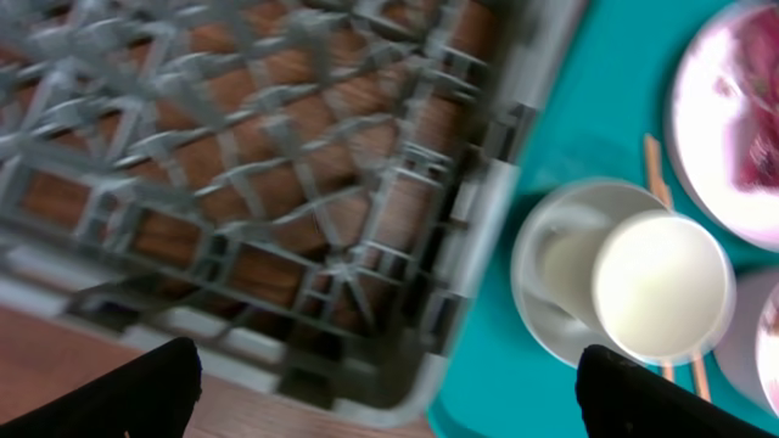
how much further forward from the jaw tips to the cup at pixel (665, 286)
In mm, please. About 99 millimeters
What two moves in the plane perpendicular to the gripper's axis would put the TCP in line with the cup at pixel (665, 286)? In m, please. Right by 0.144 meters / down by 0.049 meters
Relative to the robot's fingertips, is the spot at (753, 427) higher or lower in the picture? Lower
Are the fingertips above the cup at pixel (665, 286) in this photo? No
